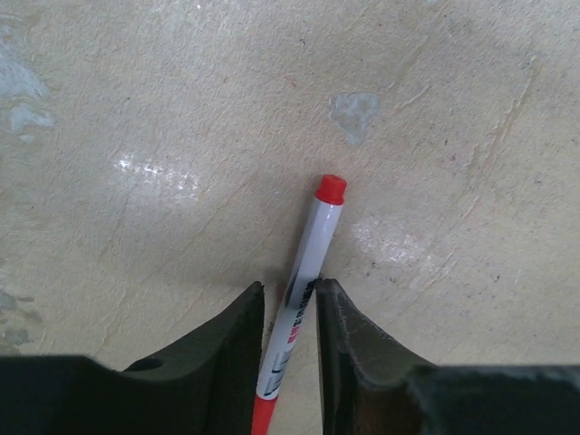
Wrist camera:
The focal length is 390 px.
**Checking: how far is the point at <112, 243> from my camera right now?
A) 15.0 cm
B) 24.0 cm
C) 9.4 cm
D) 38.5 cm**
A

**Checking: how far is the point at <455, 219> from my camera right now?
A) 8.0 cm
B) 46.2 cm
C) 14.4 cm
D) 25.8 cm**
C

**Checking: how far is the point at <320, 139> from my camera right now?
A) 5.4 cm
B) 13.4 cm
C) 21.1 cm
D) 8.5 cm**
B

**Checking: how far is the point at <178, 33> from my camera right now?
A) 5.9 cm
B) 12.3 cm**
B

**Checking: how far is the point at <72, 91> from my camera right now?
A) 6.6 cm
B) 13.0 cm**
B

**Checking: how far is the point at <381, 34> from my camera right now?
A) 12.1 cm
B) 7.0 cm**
A

